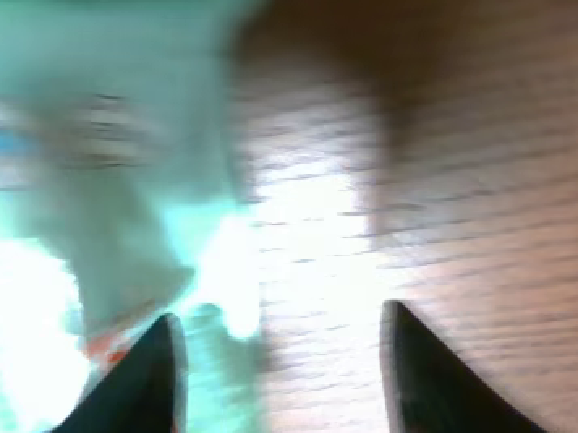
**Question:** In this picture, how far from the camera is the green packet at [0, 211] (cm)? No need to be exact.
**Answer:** 11 cm, roughly.

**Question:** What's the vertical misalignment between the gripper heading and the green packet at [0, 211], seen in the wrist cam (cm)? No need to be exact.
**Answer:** That's 2 cm up, gripper frame.

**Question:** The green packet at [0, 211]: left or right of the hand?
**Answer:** Left.

